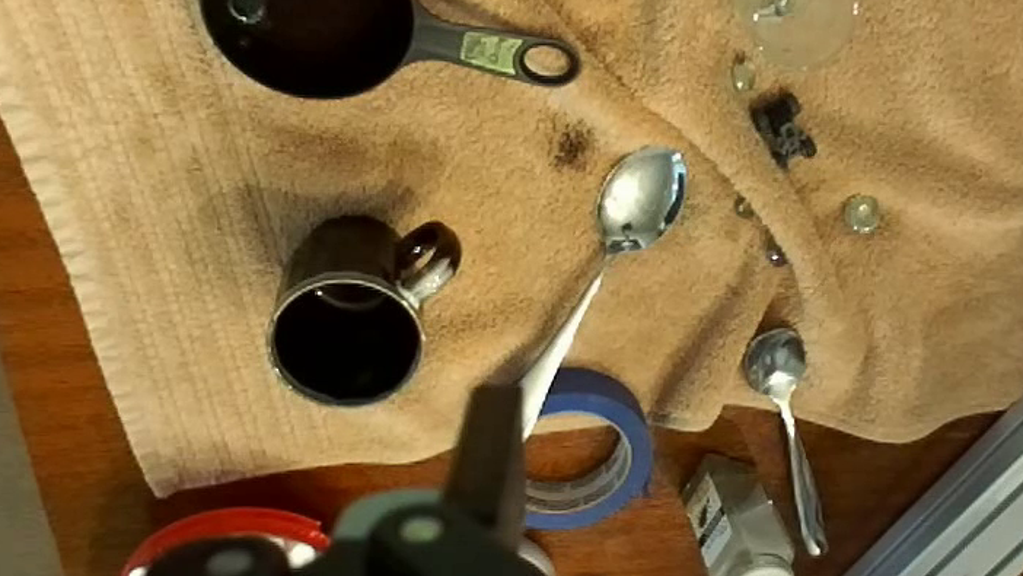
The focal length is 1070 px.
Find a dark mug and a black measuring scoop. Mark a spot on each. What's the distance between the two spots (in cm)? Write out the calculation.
Dark mug: pixel (366, 276), depth ~ 49.2 cm
Black measuring scoop: pixel (321, 25), depth ~ 50.8 cm
Gap across the image ~ 12.2 cm
Depth gap = 50.8 - 49.2 = 1.6 cm
Distance = sqrt(gap across the image**2 + depth gap**2) = sqrt(12.2**2 + 1.6**2) = 12.3 cm
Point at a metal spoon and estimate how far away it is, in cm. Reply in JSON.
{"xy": [774, 356], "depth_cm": 63.1}
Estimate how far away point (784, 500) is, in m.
0.721
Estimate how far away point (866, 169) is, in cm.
59.8
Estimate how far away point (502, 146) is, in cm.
56.1
